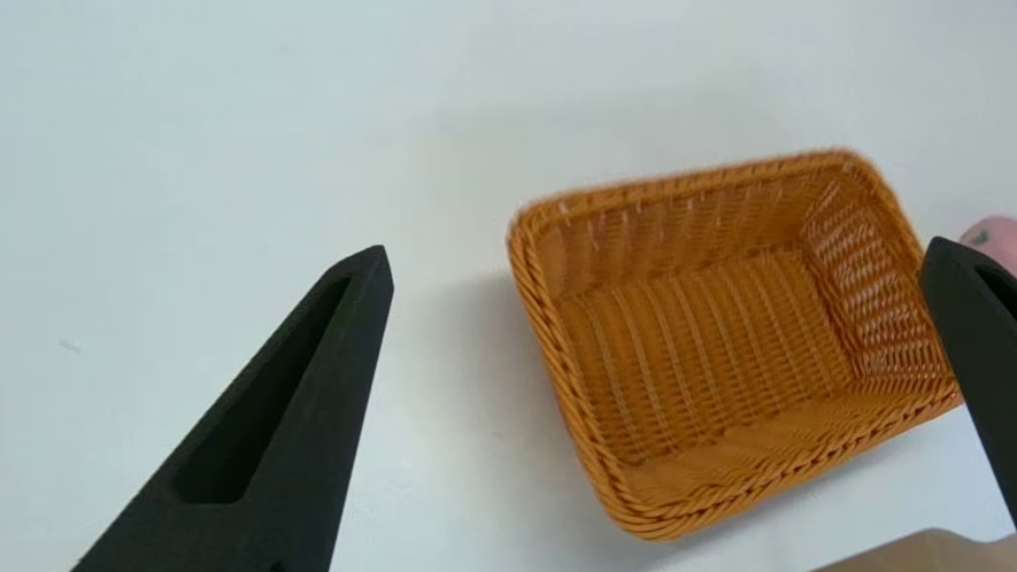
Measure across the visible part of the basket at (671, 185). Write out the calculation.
True size ≈ 20.3 cm
Edges: (685, 172), (797, 485)
Size in the image = √((797 - 685)² + (485 - 172)²) = 332 px
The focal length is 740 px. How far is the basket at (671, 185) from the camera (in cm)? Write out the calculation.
Depth = focal length × true size / size in the image = 740 × 20.3 / 332 = 45.2 cm
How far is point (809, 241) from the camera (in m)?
0.58
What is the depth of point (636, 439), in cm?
47.8
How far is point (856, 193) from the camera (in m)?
0.54
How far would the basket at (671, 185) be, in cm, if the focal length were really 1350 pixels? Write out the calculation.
Depth = focal length × true size / size in the image = 1350 × 20.3 / 332 = 82.5 cm
